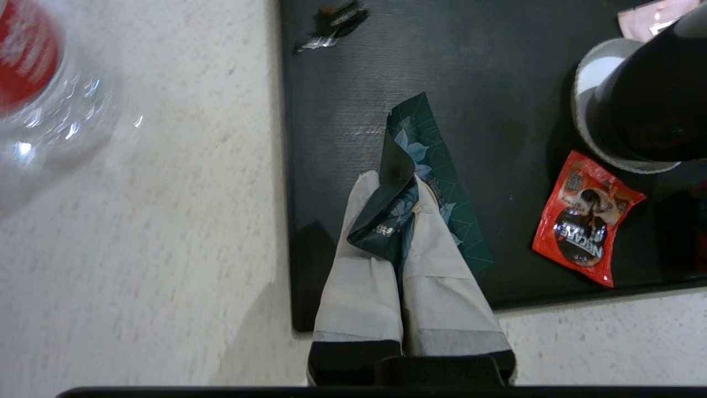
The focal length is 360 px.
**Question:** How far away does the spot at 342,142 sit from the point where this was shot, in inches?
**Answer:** About 9.1 inches from the camera.

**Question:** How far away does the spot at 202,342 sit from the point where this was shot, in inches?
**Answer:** About 7.9 inches from the camera.

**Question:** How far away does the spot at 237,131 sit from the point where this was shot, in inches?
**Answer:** About 8.8 inches from the camera.

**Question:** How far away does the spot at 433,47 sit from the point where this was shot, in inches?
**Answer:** About 10.0 inches from the camera.

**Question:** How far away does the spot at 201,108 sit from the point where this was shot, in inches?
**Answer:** About 8.7 inches from the camera.

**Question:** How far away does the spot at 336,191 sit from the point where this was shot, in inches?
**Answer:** About 8.9 inches from the camera.

